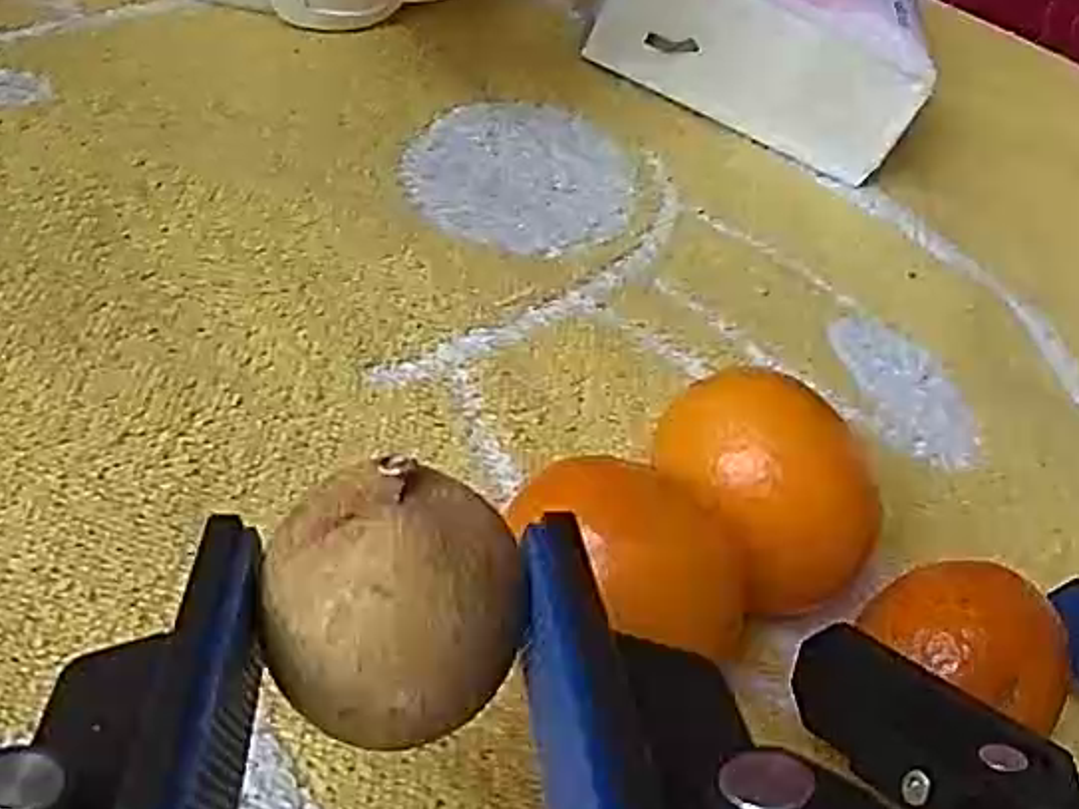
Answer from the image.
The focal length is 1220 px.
**Question:** Which way, right or left in the camera's view, would the brown round fruit at column 396, row 573 move if kicked on the side turned toward the gripped orange at column 760, row 448?
**Answer:** left

**Question:** In a camera coordinate system whose z axis points into the scene, would the gripped orange at column 760, row 448 sit at a lower z than the brown round fruit at column 396, row 573?
**Answer:** no

**Question:** In the camera's view, should the gripper head left or right to get from the gripped orange at column 760, row 448 to the brown round fruit at column 396, row 573?
**Answer:** left

**Question:** Does reaching the gripped orange at column 760, row 448 with the camera take a longer move than reaching the brown round fruit at column 396, row 573?
**Answer:** yes

